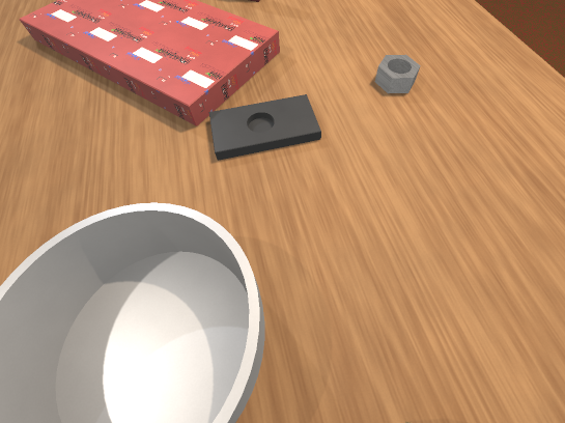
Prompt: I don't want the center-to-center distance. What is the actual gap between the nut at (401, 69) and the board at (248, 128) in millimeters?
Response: 68

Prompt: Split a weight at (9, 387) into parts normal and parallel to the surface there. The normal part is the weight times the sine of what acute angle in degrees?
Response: 3

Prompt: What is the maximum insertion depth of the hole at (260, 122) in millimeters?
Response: 6

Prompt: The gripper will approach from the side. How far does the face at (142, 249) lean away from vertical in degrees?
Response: 8

